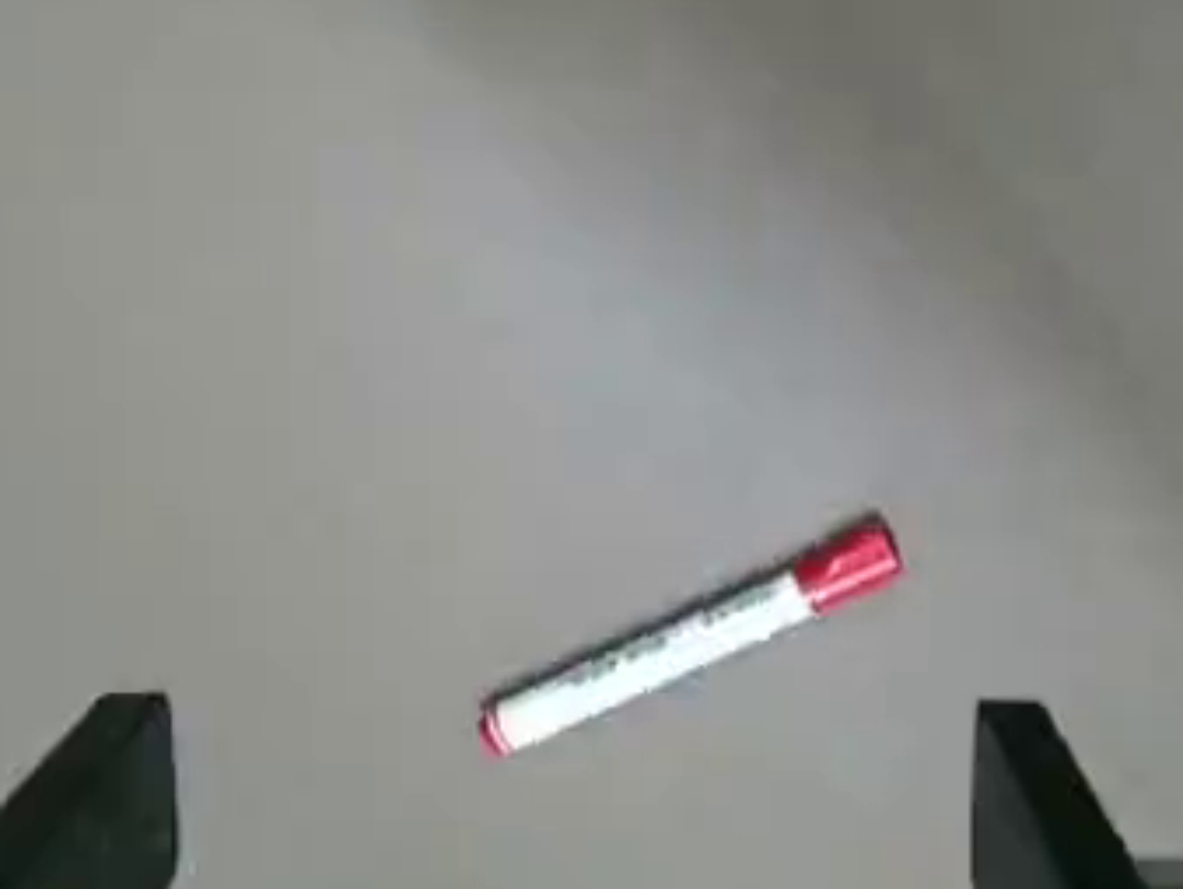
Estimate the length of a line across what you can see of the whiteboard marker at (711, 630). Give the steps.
Actual span ≈ 14.5 cm
Opposite edges: (483, 741), (895, 541)
Span in the image = √((895 − 483)² + (741 − 541)²) = 458 px
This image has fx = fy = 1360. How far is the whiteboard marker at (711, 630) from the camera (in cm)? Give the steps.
Depth = focal length × actual span / span in the image = 1360 × 14.5 / 458 = 43.1 cm
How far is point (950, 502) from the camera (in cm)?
41.5
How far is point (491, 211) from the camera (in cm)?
39.1
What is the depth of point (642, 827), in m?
0.445
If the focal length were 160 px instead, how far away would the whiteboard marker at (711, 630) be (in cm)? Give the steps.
Depth = focal length × actual span / span in the image = 160 × 14.5 / 458 = 5.1 cm
